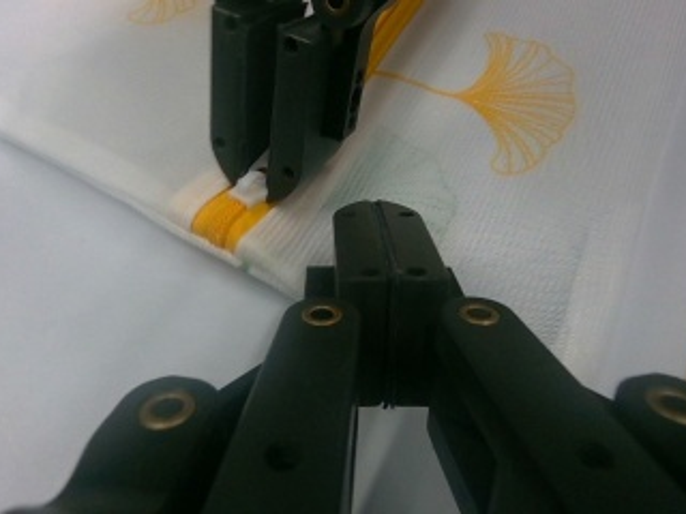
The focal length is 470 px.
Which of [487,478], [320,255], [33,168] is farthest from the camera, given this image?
[33,168]

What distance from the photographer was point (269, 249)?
0.11 m

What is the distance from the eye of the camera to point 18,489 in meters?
0.09

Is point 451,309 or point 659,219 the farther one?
point 659,219

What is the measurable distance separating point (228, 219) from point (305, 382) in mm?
63

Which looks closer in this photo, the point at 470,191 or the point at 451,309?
the point at 451,309

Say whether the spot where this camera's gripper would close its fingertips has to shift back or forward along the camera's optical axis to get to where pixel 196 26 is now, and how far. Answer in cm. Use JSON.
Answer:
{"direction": "forward", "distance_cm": 3.8}

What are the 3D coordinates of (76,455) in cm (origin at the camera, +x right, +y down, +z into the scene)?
(-5.4, 4.0, 9.3)

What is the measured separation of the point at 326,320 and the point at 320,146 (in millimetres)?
50

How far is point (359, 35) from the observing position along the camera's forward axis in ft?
0.29

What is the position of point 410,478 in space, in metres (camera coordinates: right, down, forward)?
(0.013, 0.044, 0.091)

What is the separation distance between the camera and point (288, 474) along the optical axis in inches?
1.73

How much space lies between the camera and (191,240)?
113 mm

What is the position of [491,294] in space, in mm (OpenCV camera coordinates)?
(35, 9, 109)

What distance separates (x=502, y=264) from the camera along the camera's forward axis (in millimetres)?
113

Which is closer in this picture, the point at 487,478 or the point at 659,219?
the point at 487,478

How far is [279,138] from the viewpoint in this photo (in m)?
0.10

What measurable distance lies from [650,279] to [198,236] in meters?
0.11

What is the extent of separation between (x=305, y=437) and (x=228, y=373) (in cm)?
5.7

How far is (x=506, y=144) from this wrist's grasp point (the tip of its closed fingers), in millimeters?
52

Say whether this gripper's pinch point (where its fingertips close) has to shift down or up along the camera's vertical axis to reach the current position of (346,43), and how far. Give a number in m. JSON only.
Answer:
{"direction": "up", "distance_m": 0.043}

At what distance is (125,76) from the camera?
0.14 meters

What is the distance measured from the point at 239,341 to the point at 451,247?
55 mm

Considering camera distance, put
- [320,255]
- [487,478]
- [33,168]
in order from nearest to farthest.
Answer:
[487,478]
[320,255]
[33,168]

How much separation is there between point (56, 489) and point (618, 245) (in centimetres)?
13.6

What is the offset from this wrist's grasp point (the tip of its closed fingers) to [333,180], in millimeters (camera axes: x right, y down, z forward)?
(-12, -22, 8)

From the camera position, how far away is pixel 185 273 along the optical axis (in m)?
0.11
